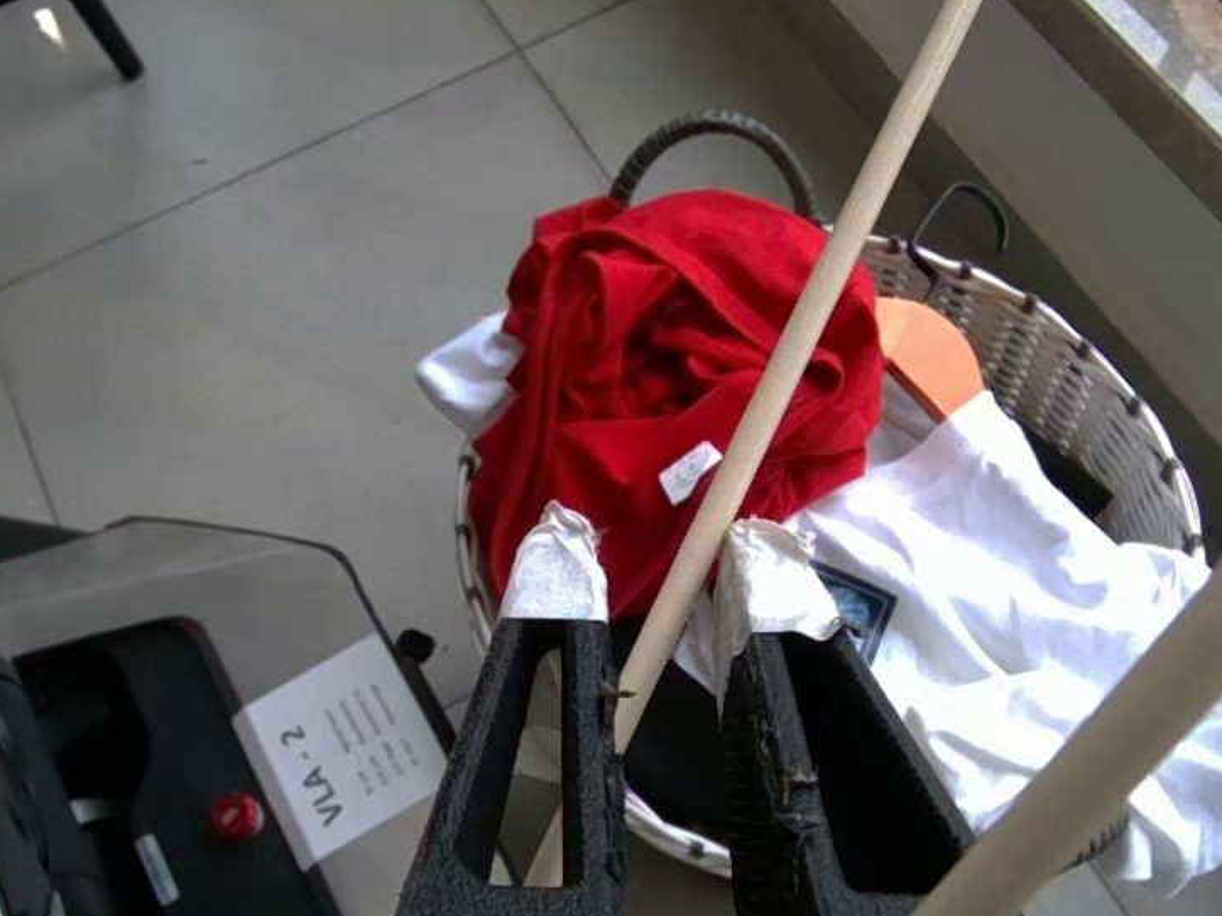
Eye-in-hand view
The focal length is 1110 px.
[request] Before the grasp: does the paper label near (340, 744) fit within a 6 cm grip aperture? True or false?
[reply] False.
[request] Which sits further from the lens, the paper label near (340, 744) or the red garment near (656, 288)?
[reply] Of the red garment near (656, 288) and the paper label near (340, 744), the camera is farther from the paper label.
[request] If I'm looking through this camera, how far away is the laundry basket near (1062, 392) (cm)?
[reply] In camera coordinates, the laundry basket near (1062, 392) has a depth of 58.0 cm.
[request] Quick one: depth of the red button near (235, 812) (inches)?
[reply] In this image, the depth of the red button near (235, 812) is roughly 23.9 in.
